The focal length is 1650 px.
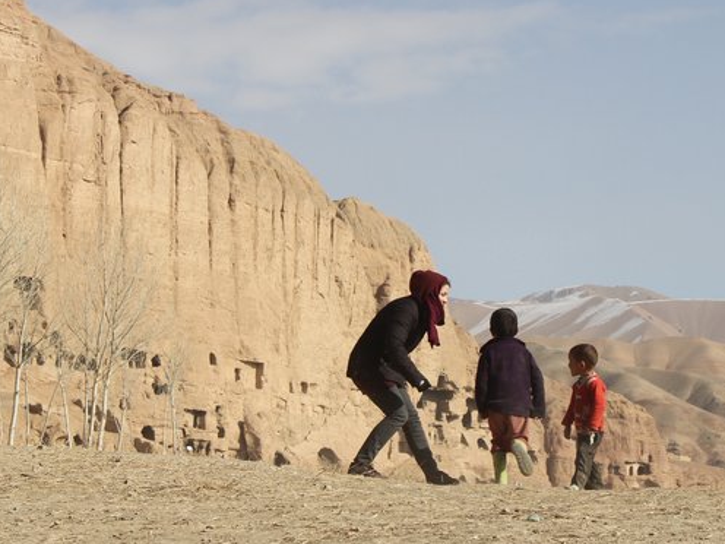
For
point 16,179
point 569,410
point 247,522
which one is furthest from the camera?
point 16,179

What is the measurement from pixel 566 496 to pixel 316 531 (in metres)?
3.06

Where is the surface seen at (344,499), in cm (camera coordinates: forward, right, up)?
(1589, -18, -219)

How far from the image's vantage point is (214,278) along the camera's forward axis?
7723cm

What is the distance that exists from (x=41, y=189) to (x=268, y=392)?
1665 cm

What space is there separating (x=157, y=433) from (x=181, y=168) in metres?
14.7

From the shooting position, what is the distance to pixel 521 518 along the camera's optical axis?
14485 mm

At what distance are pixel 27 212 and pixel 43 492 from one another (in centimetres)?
3698

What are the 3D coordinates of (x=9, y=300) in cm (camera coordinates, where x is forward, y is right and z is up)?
(5804, -1244, -100)

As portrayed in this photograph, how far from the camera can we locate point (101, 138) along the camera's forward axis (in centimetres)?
7254

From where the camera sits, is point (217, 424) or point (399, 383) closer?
point (399, 383)

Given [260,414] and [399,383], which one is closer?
[399,383]

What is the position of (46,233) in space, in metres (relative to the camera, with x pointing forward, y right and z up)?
(55.14, -10.60, 1.30)

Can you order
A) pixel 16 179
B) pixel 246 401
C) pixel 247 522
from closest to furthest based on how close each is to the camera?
pixel 247 522 < pixel 16 179 < pixel 246 401

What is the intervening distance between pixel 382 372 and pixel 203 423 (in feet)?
184

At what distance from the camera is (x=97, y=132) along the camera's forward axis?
7229 centimetres

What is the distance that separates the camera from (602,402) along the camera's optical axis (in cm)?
1790

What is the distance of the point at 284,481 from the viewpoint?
17211 millimetres

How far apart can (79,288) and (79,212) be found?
19.5 ft

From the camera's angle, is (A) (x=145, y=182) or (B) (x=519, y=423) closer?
(B) (x=519, y=423)

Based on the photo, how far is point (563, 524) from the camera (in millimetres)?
14188

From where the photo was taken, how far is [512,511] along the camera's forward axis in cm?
1490

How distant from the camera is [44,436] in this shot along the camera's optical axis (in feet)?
200
